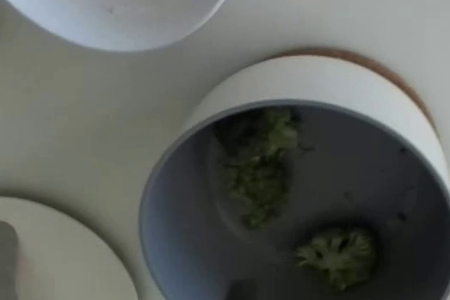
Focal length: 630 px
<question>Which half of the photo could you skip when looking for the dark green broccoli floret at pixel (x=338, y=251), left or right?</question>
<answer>left</answer>
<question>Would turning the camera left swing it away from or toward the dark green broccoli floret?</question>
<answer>away from</answer>
